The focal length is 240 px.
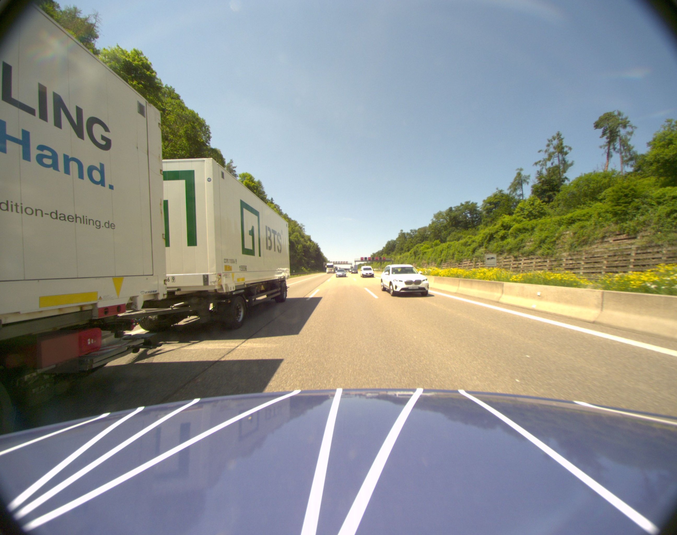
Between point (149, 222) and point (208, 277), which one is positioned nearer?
point (149, 222)

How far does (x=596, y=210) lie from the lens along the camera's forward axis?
2809cm

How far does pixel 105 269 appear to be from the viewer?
275 cm

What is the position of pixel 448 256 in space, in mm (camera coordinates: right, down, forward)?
(30479, -3943, 66404)

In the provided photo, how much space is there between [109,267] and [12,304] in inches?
35.0

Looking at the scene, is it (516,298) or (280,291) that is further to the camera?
(280,291)

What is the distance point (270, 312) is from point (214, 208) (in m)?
5.21

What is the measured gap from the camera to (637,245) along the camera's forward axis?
2374 centimetres

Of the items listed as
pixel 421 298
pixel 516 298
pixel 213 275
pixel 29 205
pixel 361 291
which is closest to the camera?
pixel 29 205

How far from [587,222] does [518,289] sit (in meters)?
33.2

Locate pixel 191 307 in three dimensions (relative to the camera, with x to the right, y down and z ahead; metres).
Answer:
(-3.47, 0.88, 5.57)

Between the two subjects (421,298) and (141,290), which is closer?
(141,290)

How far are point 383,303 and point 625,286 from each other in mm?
7094

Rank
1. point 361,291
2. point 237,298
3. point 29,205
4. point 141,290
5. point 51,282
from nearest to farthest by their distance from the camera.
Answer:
point 29,205, point 51,282, point 141,290, point 237,298, point 361,291

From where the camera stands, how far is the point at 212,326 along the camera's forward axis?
606 centimetres

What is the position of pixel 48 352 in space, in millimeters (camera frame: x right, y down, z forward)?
(-2929, 825, 2390)

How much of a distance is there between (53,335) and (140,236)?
1.43 meters

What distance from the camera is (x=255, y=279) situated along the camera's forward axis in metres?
7.49

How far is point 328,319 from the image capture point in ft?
25.5

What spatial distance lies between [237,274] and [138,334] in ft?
10.3

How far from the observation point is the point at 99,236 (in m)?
2.71

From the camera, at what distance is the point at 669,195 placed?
72.7ft

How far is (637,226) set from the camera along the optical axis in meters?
24.4
